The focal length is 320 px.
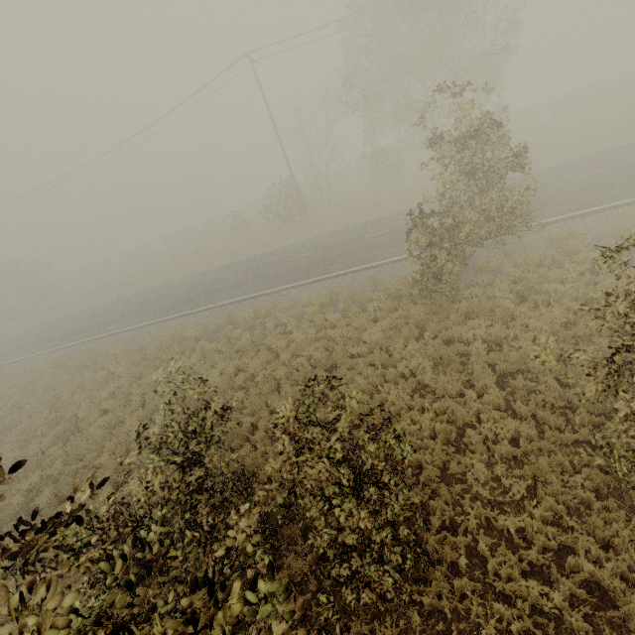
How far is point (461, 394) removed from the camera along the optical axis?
823 cm

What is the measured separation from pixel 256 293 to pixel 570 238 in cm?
1409

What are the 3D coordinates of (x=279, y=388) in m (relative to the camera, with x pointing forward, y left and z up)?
(10.59, 1.27, -2.37)

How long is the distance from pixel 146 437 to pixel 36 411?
16.0m

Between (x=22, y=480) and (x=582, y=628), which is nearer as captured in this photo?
(x=582, y=628)

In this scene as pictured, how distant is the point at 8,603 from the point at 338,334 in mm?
10191

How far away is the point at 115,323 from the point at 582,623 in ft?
83.9

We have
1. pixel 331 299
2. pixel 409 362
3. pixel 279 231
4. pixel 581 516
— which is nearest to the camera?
pixel 581 516

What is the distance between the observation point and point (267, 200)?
94.1ft

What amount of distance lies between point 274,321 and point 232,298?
17.5 ft

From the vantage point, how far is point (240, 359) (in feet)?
41.1

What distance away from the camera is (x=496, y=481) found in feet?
20.7

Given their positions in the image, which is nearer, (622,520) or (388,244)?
(622,520)

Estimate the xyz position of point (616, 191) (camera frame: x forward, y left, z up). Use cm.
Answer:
(1291, -1217, 511)

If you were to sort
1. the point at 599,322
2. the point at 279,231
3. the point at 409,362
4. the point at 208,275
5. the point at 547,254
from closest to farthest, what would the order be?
the point at 599,322 < the point at 409,362 < the point at 547,254 < the point at 208,275 < the point at 279,231

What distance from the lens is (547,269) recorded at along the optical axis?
35.7ft

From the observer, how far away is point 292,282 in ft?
56.7

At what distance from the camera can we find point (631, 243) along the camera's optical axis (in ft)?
13.8

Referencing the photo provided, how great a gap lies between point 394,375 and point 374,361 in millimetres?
1002

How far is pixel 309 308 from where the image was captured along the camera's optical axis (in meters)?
13.5

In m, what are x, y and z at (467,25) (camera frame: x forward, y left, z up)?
(17.88, -8.46, 16.45)

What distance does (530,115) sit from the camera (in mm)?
26328

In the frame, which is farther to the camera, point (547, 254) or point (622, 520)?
point (547, 254)
